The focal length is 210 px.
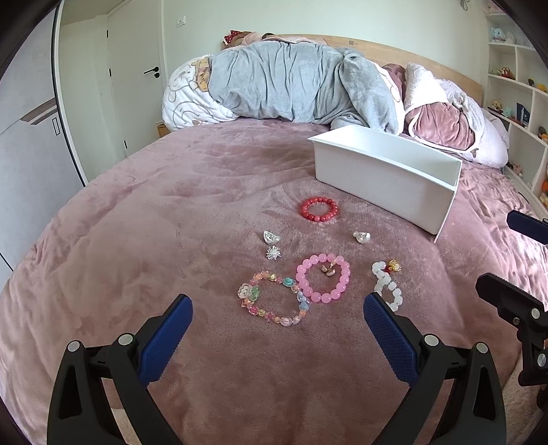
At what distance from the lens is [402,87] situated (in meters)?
0.678

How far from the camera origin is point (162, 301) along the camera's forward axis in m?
0.230

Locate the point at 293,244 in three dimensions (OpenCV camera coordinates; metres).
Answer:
(0.028, 0.032, 0.307)

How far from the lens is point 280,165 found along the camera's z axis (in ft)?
1.750

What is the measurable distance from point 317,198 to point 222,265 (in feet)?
0.706

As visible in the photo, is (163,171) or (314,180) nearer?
(314,180)

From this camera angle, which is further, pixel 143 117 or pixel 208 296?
pixel 143 117

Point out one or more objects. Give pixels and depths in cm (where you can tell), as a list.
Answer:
- gold charm (395, 265): 24.6 cm
- empty white box (385, 175): 31.6 cm
- pink bead bracelet (323, 282)
- multicolour charm bracelet (271, 298)
- red bead bracelet (319, 209)

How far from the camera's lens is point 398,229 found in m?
0.303

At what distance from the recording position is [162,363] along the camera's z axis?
0.064 m

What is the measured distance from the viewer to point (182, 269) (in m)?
0.271

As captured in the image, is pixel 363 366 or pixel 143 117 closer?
pixel 363 366

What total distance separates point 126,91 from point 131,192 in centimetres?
205.8

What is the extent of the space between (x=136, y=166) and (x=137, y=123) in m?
1.830

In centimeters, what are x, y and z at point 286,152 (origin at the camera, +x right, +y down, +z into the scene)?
(3.5, -20.5, 60.2)

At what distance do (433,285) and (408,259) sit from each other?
2.10 inches

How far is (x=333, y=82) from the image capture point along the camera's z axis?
27.66 inches

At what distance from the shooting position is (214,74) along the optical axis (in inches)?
29.19
